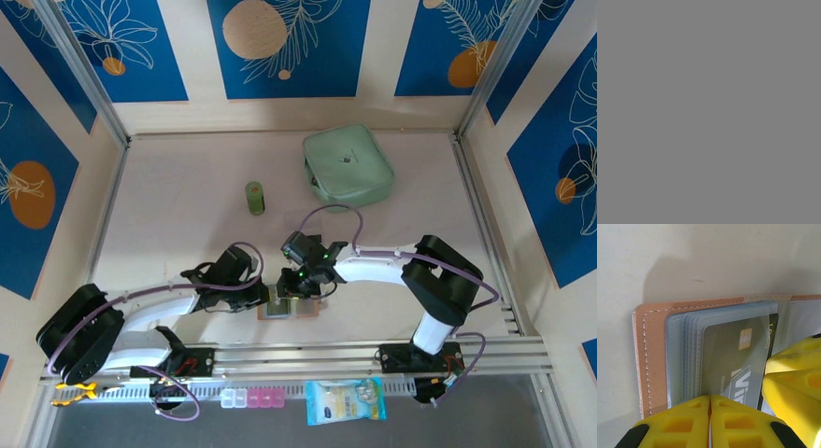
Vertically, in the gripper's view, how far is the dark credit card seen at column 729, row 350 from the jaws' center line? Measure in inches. Up by 1.0 in
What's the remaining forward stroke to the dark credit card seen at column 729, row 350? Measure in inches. 0.4 in
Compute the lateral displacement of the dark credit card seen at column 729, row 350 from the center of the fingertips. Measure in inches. Right by 0.4 in
